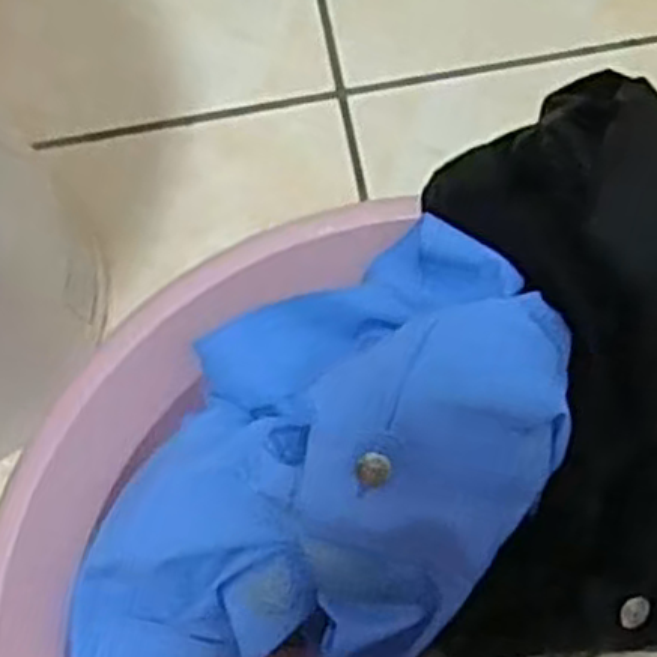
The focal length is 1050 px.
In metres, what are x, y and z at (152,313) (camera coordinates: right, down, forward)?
(-0.087, -0.007, 0.539)

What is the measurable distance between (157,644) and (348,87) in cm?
43.8

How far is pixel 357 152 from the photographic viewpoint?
763 mm

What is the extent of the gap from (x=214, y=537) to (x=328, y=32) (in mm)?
453

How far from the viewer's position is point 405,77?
0.789 m

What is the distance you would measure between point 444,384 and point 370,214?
0.137 metres

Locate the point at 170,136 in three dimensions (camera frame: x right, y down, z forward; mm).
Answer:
(-108, -132, 760)

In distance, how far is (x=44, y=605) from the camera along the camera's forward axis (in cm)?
49.9

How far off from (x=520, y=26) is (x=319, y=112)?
0.553 ft

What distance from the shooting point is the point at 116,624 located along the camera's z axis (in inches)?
19.95

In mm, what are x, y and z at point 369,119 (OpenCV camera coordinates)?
(31, -149, 773)

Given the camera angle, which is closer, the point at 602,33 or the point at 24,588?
the point at 24,588

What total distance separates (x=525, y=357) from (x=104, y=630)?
0.796ft

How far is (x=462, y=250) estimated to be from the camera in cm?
50.3

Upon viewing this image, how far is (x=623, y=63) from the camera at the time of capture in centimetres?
79.0

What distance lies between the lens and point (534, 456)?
0.452m

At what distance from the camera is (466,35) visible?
80.3cm

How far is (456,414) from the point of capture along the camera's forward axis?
0.436m

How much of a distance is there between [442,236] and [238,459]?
0.471ft

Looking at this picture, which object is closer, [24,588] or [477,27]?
[24,588]
